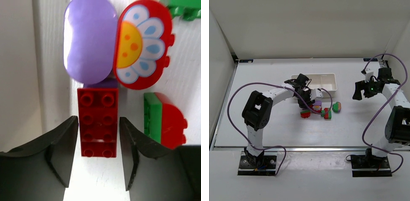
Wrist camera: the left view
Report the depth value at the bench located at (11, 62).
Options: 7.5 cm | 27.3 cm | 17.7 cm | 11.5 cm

11.5 cm

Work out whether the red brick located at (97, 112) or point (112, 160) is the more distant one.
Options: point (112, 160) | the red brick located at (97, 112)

point (112, 160)

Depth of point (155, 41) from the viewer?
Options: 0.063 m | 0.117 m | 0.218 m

0.117 m

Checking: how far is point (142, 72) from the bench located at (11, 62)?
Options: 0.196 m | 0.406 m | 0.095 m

0.095 m

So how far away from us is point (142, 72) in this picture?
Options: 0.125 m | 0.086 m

0.125 m

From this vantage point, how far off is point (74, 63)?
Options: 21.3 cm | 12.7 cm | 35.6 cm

12.7 cm

